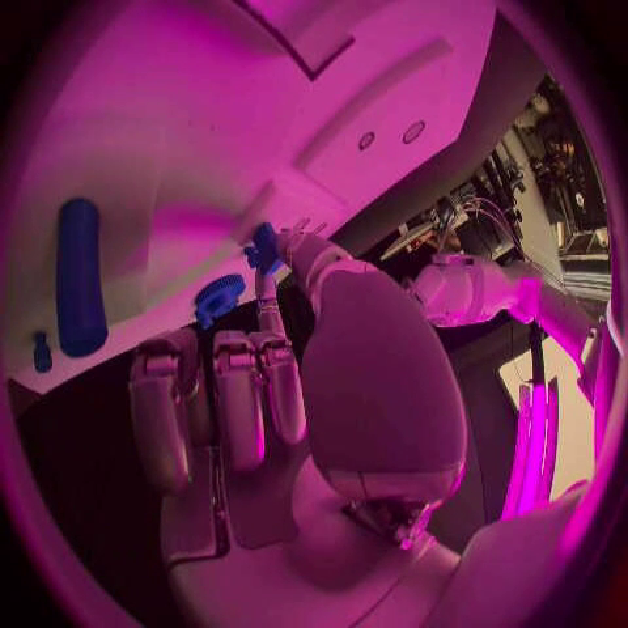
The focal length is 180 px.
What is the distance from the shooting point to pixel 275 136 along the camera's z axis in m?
0.071

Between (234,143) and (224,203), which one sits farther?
(224,203)

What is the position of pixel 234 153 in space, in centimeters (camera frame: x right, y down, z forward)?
(-3.5, -6.0, 6.7)

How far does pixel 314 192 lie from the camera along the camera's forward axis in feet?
0.419

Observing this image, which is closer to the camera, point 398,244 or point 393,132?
point 393,132

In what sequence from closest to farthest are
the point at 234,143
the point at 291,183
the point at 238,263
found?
1. the point at 234,143
2. the point at 291,183
3. the point at 238,263

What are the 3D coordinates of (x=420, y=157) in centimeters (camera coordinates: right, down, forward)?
(12.5, -14.0, 14.7)

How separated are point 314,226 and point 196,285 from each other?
0.126 meters

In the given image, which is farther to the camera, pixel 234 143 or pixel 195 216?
pixel 195 216

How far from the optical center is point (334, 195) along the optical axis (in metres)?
0.144

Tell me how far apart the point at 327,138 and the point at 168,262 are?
0.119 m

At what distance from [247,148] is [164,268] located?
0.285ft

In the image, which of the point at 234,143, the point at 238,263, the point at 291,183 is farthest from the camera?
the point at 238,263

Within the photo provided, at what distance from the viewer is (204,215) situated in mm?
88

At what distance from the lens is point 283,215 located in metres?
0.127

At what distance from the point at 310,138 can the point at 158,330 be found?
222 millimetres

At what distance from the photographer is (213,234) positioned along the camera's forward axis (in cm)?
10.8

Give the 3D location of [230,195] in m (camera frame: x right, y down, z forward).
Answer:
(-0.045, -0.054, 0.088)

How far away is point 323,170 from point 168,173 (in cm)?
9.1

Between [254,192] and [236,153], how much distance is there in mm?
30

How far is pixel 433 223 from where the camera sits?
3.875ft

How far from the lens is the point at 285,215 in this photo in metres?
0.129

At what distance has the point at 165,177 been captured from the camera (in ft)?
0.173
